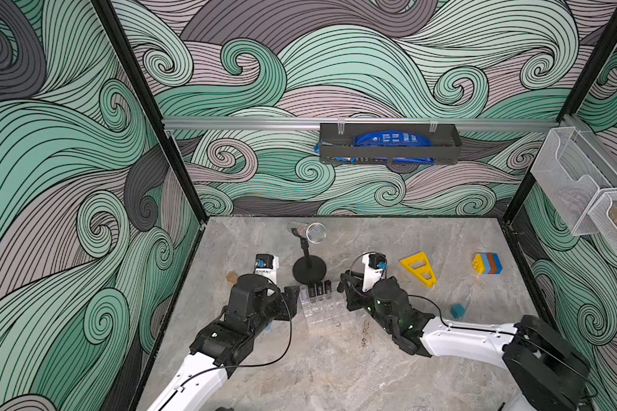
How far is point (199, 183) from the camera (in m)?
1.159
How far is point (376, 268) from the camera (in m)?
0.715
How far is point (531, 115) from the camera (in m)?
0.974
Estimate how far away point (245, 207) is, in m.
1.258
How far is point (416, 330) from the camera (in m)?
0.644
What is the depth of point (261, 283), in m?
0.587
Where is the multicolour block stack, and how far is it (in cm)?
(482, 262), 106.5 cm
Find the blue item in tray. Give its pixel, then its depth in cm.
(384, 138), 94.5 cm
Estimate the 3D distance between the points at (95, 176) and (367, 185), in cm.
79.2
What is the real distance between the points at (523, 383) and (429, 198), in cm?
84.6
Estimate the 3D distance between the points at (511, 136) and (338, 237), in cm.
65.5
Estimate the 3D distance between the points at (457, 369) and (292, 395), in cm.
44.3
